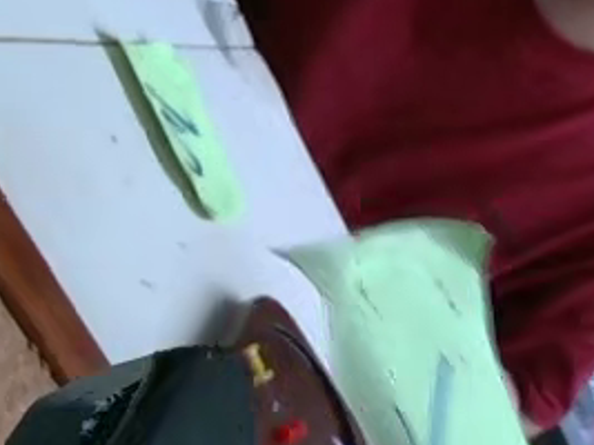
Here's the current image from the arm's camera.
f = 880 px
A string stretched from the spot at [225, 194] to the spot at [321, 134] would measure 27 centimetres.
In this image, the depth of the spot at [32, 283] is roughly 23 centimetres.
The range from the camera to the spot at [194, 99] is 44 centimetres.
Checking the spot at [38, 374] against the spot at [321, 134], the farther from the camera turns out to be the spot at [321, 134].
From the camera's viewpoint, the farther of the spot at [3, 292] and the spot at [212, 372] is the spot at [3, 292].
In camera coordinates, the spot at [225, 194] has a depth of 42 centimetres.
